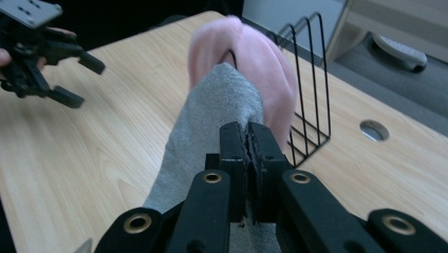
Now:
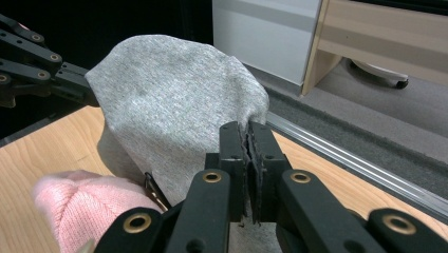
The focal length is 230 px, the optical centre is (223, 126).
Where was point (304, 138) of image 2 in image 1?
hidden
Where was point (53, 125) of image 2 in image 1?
[127, 42]
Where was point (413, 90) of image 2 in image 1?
[429, 75]
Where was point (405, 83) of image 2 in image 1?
[422, 68]
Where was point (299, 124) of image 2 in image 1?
hidden
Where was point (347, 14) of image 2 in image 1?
out of view
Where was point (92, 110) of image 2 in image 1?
[158, 34]
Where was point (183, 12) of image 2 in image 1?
out of view
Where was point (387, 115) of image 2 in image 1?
[399, 95]
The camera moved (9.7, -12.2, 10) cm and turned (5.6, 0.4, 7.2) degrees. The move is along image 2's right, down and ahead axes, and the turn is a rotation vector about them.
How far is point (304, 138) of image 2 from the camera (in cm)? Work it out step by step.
Same point in image 1: hidden, so can't triangulate
Estimated depth ≈ 120.6 cm
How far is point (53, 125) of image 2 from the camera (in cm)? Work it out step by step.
Same point in image 1: (127, 42)
Lens distortion: small
With the camera's turn undone = (127, 42) rotated by (-5.6, -0.4, -7.2) degrees = (120, 79)
Shift in x = 120 - 53 = 67 px
Pixels from centre = 120 - 223 = -103 px
Depth = (focal length * move right - pixels from centre * move ahead) / shift = (230 * 9.7 - (-103) * 10) / 67 = (2231 - (-1030)) / 67 = 3261 / 67 = 48.7 cm
